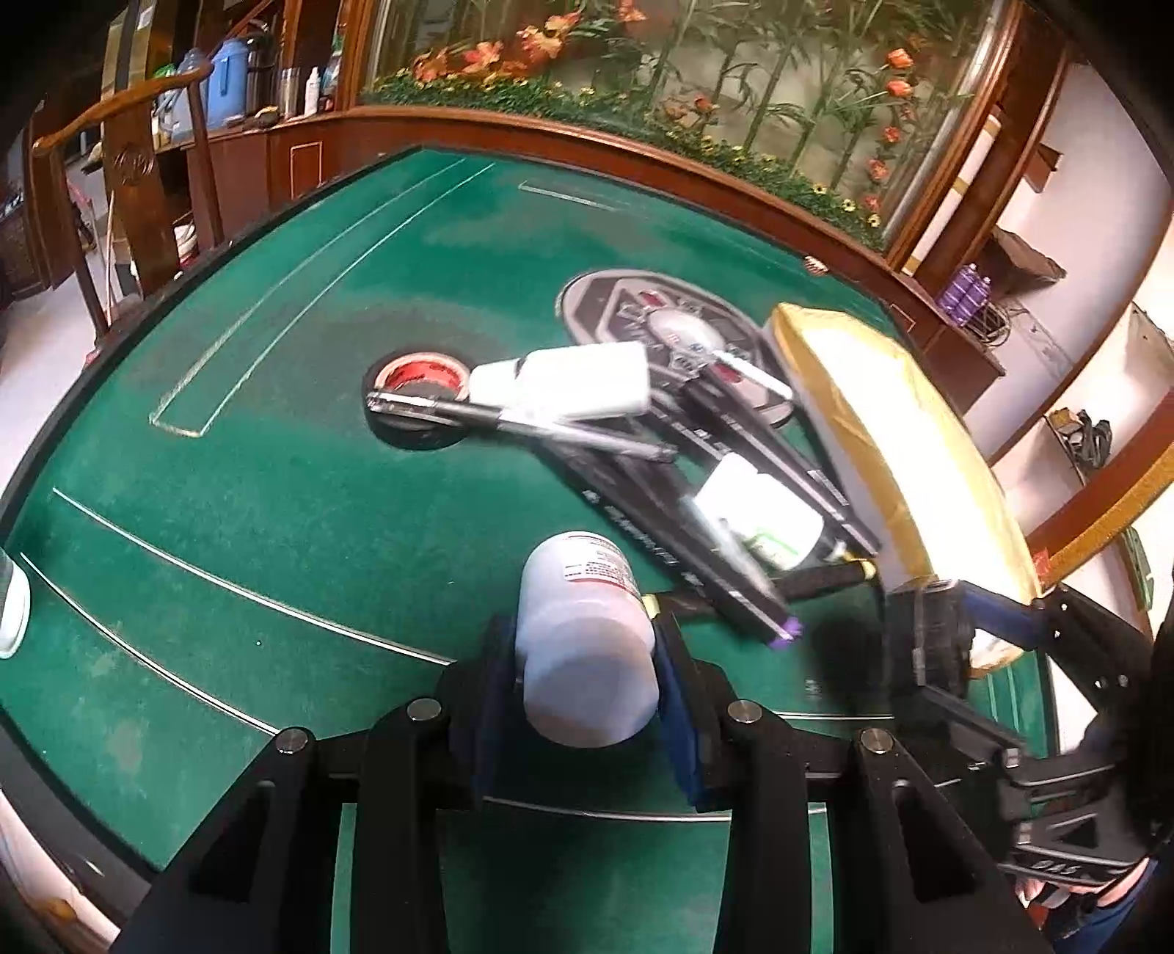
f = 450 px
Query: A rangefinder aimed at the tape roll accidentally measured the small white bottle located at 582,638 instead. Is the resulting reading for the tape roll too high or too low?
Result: Too low.
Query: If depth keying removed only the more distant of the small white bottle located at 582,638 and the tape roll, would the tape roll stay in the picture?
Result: No.
